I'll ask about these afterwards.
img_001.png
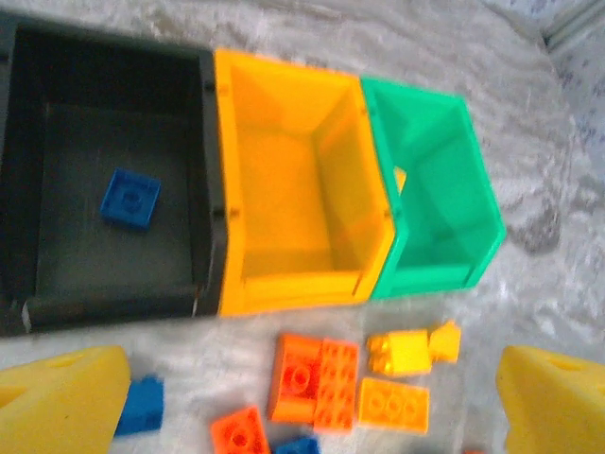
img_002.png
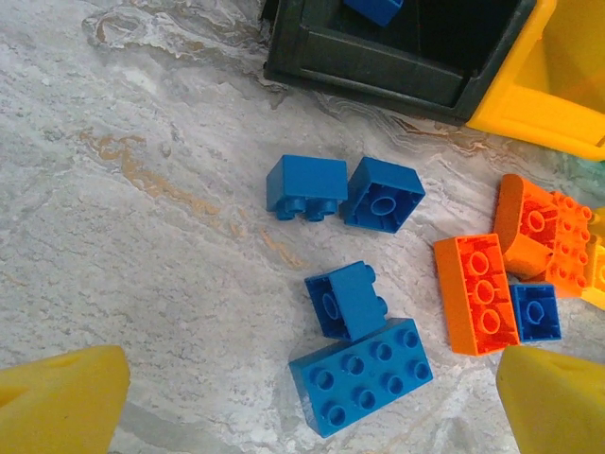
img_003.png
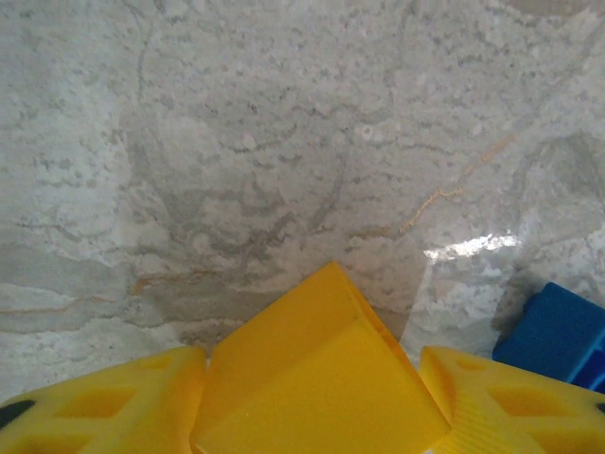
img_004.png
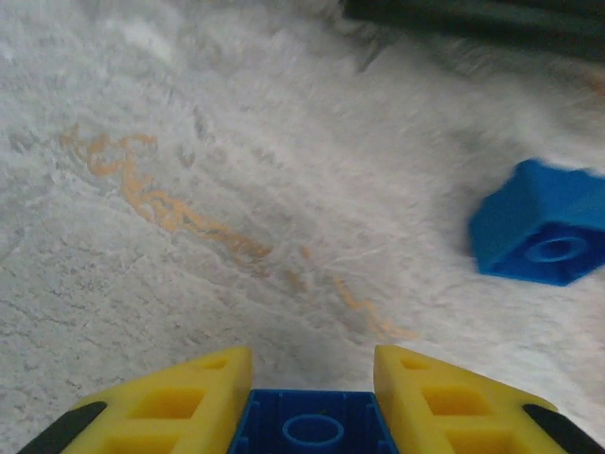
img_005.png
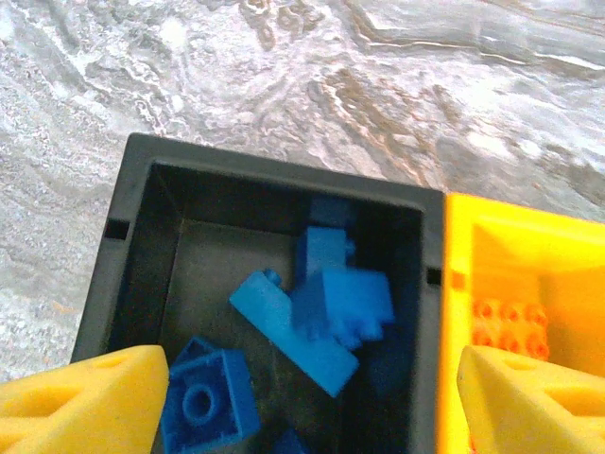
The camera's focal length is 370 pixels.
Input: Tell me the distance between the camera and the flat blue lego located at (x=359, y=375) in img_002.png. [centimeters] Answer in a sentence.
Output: In camera coordinates, the flat blue lego located at (x=359, y=375) in img_002.png has a depth of 17.1 cm.
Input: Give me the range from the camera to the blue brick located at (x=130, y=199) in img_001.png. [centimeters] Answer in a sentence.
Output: The distance from the camera to the blue brick located at (x=130, y=199) in img_001.png is 26.0 cm.
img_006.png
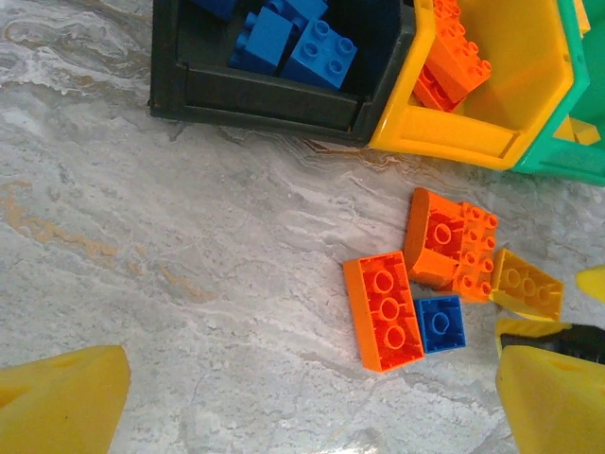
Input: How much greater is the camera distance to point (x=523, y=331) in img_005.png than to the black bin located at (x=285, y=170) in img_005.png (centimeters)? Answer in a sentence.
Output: The additional distance from the camera to point (x=523, y=331) in img_005.png, beyond the black bin located at (x=285, y=170) in img_005.png, is 6.5 cm.
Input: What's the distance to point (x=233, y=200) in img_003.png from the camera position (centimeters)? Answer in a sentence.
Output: The camera sees point (x=233, y=200) in img_003.png at a depth of 8.7 cm.
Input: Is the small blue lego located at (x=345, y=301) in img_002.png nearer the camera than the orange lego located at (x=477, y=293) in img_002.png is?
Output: yes
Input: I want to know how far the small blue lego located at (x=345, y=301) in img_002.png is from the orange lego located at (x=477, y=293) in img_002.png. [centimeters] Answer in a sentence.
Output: In the real scene, the small blue lego located at (x=345, y=301) in img_002.png and the orange lego located at (x=477, y=293) in img_002.png are separated by 8.5 cm, point to point.
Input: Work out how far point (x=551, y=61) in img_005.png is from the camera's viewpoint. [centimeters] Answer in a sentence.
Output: The distance between the lens and point (x=551, y=61) in img_005.png is 27.9 cm.
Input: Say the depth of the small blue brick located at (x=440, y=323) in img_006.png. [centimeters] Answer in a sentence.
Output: Looking through the camera, the small blue brick located at (x=440, y=323) in img_006.png is about 22.8 cm away.
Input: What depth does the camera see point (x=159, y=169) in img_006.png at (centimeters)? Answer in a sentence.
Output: The range from the camera to point (x=159, y=169) in img_006.png is 19.8 cm.
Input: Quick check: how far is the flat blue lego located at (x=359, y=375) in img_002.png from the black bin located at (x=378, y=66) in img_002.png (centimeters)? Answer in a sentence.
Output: distance from the flat blue lego located at (x=359, y=375) in img_002.png to the black bin located at (x=378, y=66) in img_002.png is roughly 15.1 cm
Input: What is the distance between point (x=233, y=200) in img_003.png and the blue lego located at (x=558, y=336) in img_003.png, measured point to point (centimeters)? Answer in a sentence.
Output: The distance of point (x=233, y=200) in img_003.png from the blue lego located at (x=558, y=336) in img_003.png is about 8.2 cm.
